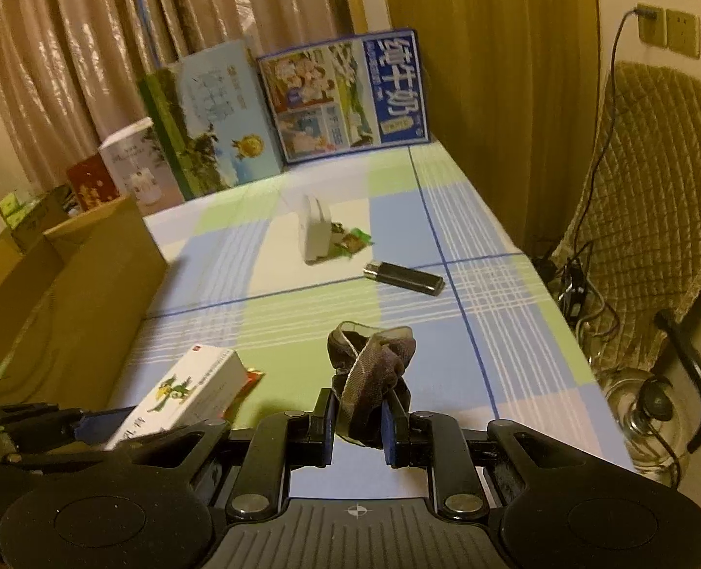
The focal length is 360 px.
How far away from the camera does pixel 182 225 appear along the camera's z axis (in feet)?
1.970

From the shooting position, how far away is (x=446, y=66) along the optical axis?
25.29 inches

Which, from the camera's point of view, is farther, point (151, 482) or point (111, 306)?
point (111, 306)

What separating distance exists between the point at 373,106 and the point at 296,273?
0.379 metres

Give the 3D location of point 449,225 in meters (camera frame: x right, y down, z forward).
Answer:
(0.123, -0.075, 0.441)

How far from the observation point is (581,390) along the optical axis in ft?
0.787

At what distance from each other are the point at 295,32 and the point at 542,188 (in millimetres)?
1161

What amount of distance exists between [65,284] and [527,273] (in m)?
0.482

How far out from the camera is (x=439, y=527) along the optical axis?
0.158 ft

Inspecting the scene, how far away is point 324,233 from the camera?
1.346 feet

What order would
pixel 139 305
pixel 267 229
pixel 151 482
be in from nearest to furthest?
pixel 151 482 → pixel 139 305 → pixel 267 229

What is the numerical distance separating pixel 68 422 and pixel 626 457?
37.0cm

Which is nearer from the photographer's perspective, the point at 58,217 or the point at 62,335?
the point at 62,335

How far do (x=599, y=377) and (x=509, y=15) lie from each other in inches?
28.34

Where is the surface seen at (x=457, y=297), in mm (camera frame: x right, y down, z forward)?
(105, 12, 347)

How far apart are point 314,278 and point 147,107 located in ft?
1.561

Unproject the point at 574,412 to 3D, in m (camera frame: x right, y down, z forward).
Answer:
(0.172, 0.096, 0.228)

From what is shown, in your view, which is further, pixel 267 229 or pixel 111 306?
pixel 267 229

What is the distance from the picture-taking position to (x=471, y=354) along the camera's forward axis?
293mm

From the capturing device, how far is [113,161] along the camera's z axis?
587mm

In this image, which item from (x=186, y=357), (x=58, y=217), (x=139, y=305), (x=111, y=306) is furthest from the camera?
(x=58, y=217)

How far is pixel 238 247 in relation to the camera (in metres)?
0.499

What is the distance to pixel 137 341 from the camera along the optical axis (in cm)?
39.3
